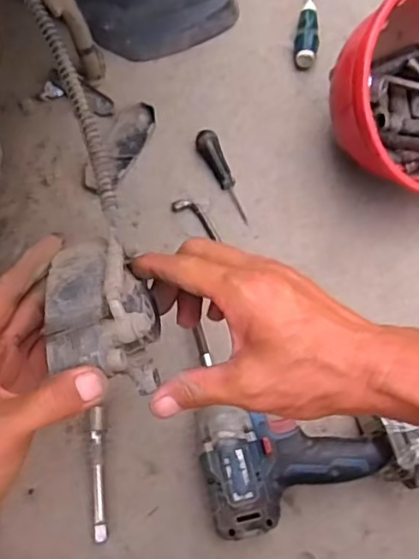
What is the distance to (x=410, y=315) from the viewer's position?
0.637 meters

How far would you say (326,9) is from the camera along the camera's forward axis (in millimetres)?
789

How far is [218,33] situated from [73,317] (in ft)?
1.856

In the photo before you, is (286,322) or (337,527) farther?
(337,527)

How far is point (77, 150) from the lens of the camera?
688 millimetres

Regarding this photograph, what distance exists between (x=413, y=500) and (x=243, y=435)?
19.1cm

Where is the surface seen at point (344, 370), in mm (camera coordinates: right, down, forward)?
(71, 48, 301)

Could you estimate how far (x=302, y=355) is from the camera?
0.993 ft

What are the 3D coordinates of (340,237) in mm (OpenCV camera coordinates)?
(152, -48, 667)

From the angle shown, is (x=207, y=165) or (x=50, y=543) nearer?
(x=50, y=543)

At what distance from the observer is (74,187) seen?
2.201ft

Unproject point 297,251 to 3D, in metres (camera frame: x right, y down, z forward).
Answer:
(0.100, -0.032, 0.653)

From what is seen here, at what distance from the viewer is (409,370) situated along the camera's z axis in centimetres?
29.4

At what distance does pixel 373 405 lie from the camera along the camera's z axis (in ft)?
0.986

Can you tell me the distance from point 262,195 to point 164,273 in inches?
14.46

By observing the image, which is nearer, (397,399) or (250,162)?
(397,399)

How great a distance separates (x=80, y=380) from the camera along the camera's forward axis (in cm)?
30.5

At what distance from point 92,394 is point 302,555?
34.6 cm

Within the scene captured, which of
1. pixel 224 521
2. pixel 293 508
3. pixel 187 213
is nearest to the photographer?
pixel 224 521

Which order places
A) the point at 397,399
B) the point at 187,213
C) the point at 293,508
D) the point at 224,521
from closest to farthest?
the point at 397,399, the point at 224,521, the point at 293,508, the point at 187,213

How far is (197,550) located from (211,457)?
0.103 meters

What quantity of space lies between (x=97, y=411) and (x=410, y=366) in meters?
0.354

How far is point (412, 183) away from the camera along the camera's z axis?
59.9 centimetres
